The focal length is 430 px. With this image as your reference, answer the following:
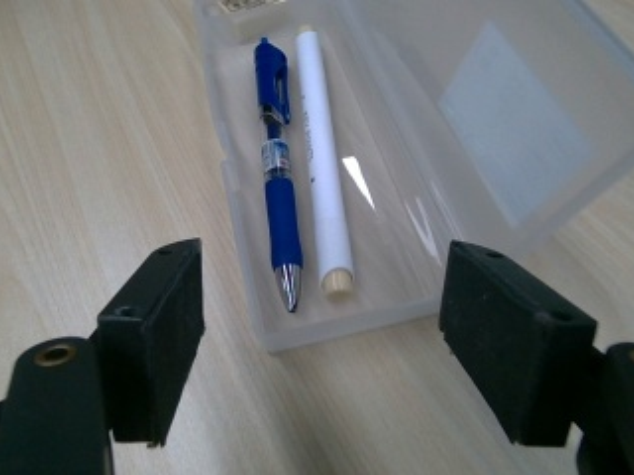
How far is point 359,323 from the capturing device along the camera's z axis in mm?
156

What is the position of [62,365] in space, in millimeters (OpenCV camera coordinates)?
(-38, 19, 61)

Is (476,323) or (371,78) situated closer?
(476,323)

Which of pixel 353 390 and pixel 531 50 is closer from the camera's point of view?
pixel 531 50

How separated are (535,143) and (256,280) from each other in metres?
0.102

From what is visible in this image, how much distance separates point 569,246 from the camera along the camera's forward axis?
0.174 m

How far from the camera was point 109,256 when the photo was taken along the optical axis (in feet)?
0.552

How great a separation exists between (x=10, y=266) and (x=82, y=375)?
0.140 metres

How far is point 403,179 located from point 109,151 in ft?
0.443

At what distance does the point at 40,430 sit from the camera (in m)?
0.050

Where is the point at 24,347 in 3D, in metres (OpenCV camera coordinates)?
(-0.108, 0.041, 0.149)

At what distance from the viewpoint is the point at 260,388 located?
145mm

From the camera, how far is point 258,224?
0.176m

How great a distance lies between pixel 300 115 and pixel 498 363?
0.157 metres

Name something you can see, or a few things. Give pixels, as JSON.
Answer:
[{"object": "clear plastic case", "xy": [417, 177]}]

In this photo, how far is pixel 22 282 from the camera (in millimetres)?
162

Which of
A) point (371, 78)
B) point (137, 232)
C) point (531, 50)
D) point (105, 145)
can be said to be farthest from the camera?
point (371, 78)

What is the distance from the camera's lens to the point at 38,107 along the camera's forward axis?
0.685 feet
